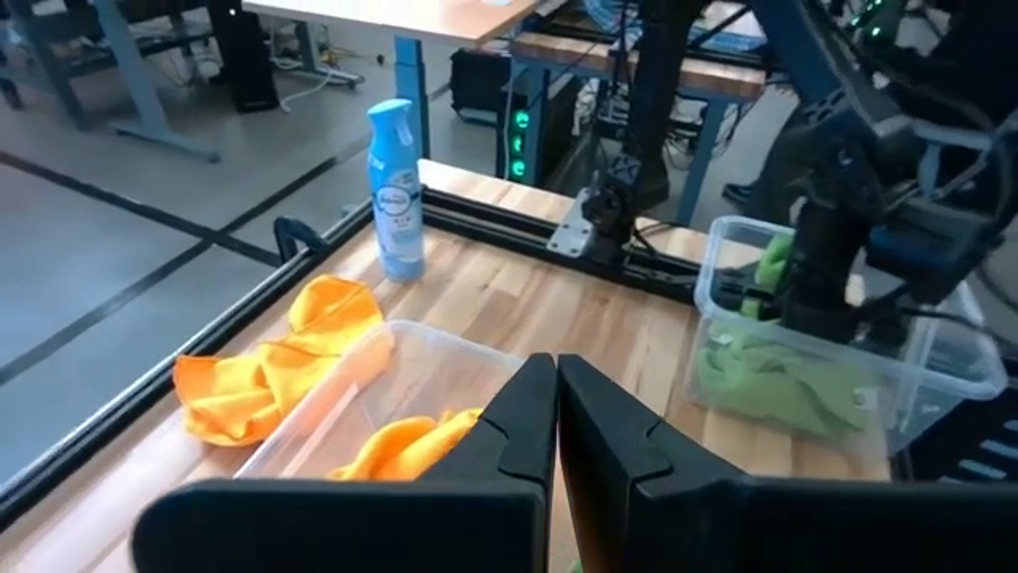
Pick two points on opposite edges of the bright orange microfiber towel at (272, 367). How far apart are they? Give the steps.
Physical size: about 23.8 cm
Edge pixels: (185, 419), (377, 307)
Size in pixels = sqrt((377 - 185)^2 + (419 - 307)^2) = 222 px
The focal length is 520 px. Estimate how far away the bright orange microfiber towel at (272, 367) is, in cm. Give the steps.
Depth = focal length * physical size / size in pixels = 520 * 23.8 / 222 = 55.7 cm
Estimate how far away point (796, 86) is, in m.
0.453
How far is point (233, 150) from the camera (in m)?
2.809
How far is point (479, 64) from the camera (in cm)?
294.9
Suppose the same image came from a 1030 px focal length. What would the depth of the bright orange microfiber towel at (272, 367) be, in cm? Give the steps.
Depth = focal length * physical size / size in pixels = 1030 * 23.8 / 222 = 110.4 cm
